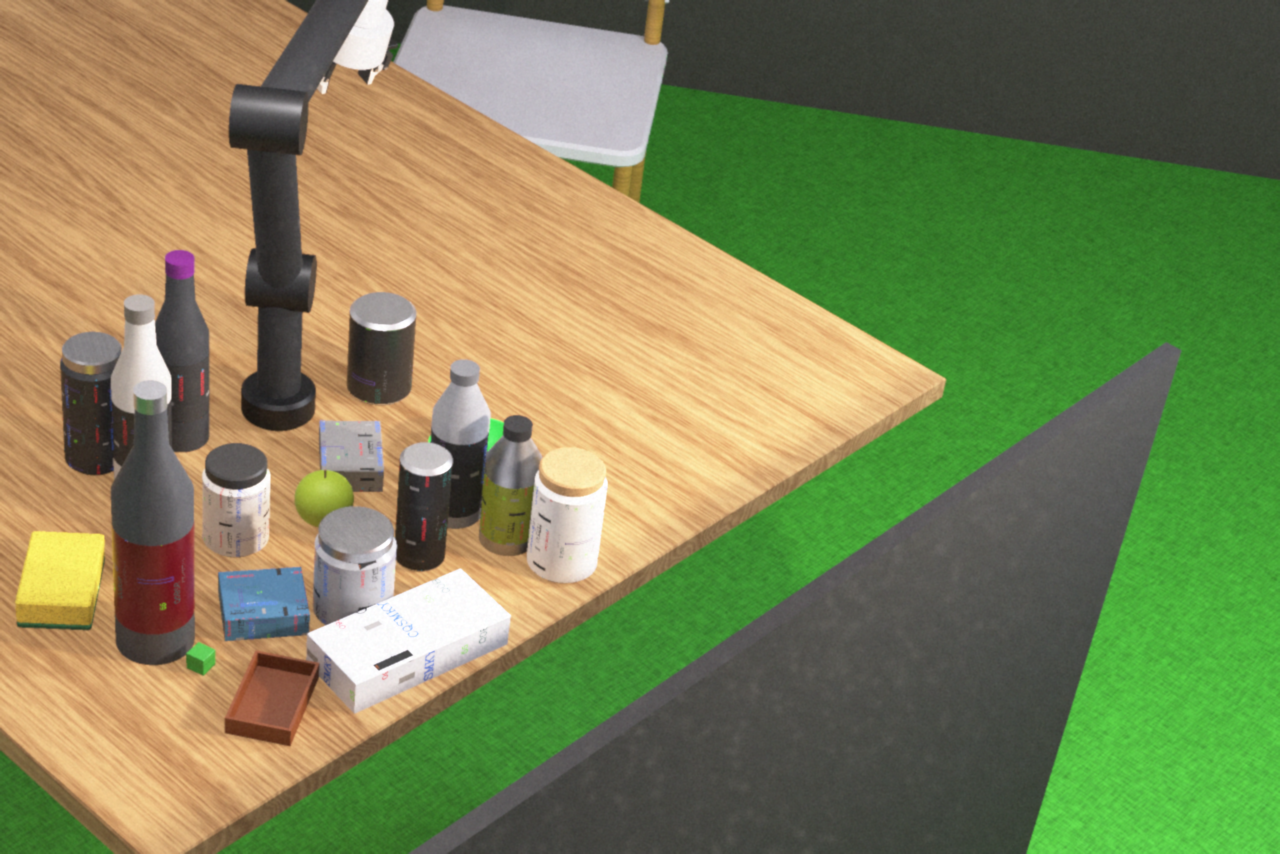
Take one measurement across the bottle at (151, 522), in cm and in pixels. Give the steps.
Real span ≈ 7.4 cm
Edge pixels: (111, 523), (193, 522)
Span in the image = sqrt((193 - 111)^2 + (523 - 522)^2) = 82 px
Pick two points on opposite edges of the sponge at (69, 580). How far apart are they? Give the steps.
Real span ≈ 7.7 cm
Edge pixels: (20, 579), (100, 582)
Span in the image = sqrt((100 - 20)^2 + (582 - 579)^2) = 80 px
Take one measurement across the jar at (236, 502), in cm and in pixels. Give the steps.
Real span ≈ 11.7 cm
Edge pixels: (236, 443), (236, 557)
Span in the image = 557 - 443 = 114 px
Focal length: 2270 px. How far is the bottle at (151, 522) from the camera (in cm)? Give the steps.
Distance = focal length * real span / span in the image = 2270 * 7.4 / 82 = 204.9 cm
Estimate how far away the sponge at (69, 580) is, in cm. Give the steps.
Distance = focal length * real span / span in the image = 2270 * 7.7 / 80 = 218.5 cm
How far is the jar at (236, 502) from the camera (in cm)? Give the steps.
Distance = focal length * real span / span in the image = 2270 * 11.7 / 114 = 233.0 cm
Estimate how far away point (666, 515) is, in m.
2.465
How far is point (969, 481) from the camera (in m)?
2.262
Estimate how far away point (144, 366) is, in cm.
229.5
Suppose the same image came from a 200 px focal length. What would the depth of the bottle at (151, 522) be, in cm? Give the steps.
Distance = focal length * real span / span in the image = 200 * 7.4 / 82 = 18.0 cm
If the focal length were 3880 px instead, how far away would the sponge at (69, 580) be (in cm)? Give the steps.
Distance = focal length * real span / span in the image = 3880 * 7.7 / 80 = 373.4 cm
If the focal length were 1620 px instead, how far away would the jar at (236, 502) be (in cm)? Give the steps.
Distance = focal length * real span / span in the image = 1620 * 11.7 / 114 = 166.3 cm
